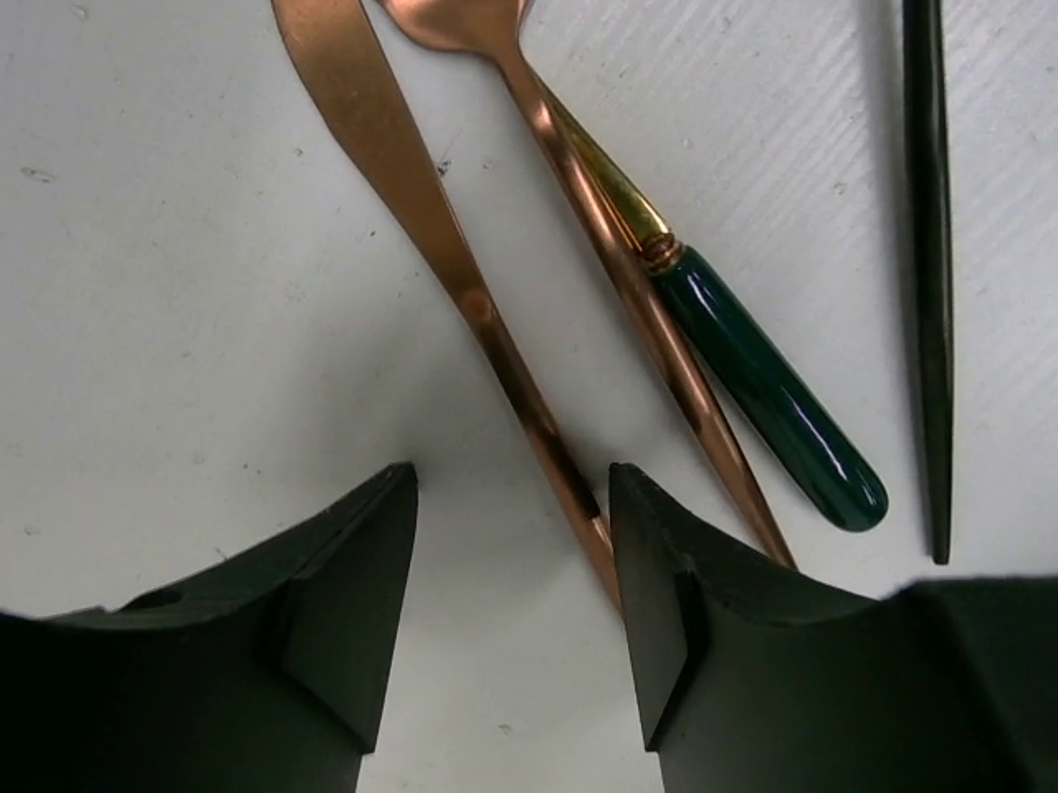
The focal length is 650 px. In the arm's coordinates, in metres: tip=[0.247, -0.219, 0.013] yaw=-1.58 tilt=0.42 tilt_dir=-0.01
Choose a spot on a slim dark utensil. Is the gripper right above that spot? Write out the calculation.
Slim dark utensil: at (931, 248)
Going straight down, the gripper lands at: (508, 475)
Error right in the picture ≈ 0.082 m
Error up in the picture ≈ 0.053 m
Picture right, in the arm's axes = (cos(yaw), sin(yaw)) = (cos(-1.58), sin(-1.58)) = (-0.009, -1.000)
Picture up, in the arm's axes = (-sin(yaw), cos(yaw)) = (1.000, -0.009)
Move = error right × picture right + error up × picture up = 0.082 × (-0.009, -1.000) + 0.053 × (1.000, -0.009) = (0.052, -0.082) m
Target = tip + move = (0.247, -0.219) + (0.052, -0.082) = (0.299, -0.301) m
Distance to move = √(0.052² + (-0.082)²) = 0.097 m
Lined up (within 0.02 m)? 0.097 ≥ 0.02, so no
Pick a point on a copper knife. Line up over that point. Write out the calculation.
Copper knife: at (448, 248)
Going straight down, the gripper lands at: (508, 475)
Error right in the picture ≈ -0.009 m
Error up in the picture ≈ 0.053 m
Picture right, in the arm's axes = (cos(yaw), sin(yaw)) = (cos(-1.58), sin(-1.58)) = (-0.009, -1.000)
Picture up, in the arm's axes = (-sin(yaw), cos(yaw)) = (1.000, -0.009)
Move = error right × picture right + error up × picture up = -0.009 × (-0.009, -1.000) + 0.053 × (1.000, -0.009) = (0.053, 0.009) m
Target = tip + move = (0.247, -0.219) + (0.053, 0.009) = (0.300, -0.210) m
Distance to move = √(0.053² + 0.009²) = 0.054 m
Lined up before the move (within 0.02 m)? 0.054 ≥ 0.02, so no
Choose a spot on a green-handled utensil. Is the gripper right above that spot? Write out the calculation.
Green-handled utensil: at (769, 398)
Going straight down, the gripper lands at: (508, 475)
Error right in the picture ≈ 0.054 m
Error up in the picture ≈ 0.022 m
Picture right, in the arm's axes = (cos(yaw), sin(yaw)) = (cos(-1.58), sin(-1.58)) = (-0.009, -1.000)
Picture up, in the arm's axes = (-sin(yaw), cos(yaw)) = (1.000, -0.009)
Move = error right × picture right + error up × picture up = 0.054 × (-0.009, -1.000) + 0.022 × (1.000, -0.009) = (0.022, -0.054) m
Target = tip + move = (0.247, -0.219) + (0.022, -0.054) = (0.269, -0.273) m
Distance to move = √(0.022² + (-0.054)²) = 0.058 m
Lined up (within 0.02 m)? 0.058 ≥ 0.02, so no
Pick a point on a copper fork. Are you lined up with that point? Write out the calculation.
Copper fork: at (579, 184)
Going straight down, the gripper lands at: (508, 475)
Error right in the picture ≈ 0.014 m
Error up in the picture ≈ 0.065 m
Picture right, in the arm's axes = (cos(yaw), sin(yaw)) = (cos(-1.58), sin(-1.58)) = (-0.009, -1.000)
Picture up, in the arm's axes = (-sin(yaw), cos(yaw)) = (1.000, -0.009)
Move = error right × picture right + error up × picture up = 0.014 × (-0.009, -1.000) + 0.065 × (1.000, -0.009) = (0.065, -0.015) m
Target = tip + move = (0.247, -0.219) + (0.065, -0.015) = (0.312, -0.234) m
Distance to move = √(0.065² + (-0.015)²) = 0.067 m
Lined up (within 0.02 m)? 0.067 ≥ 0.02, so no
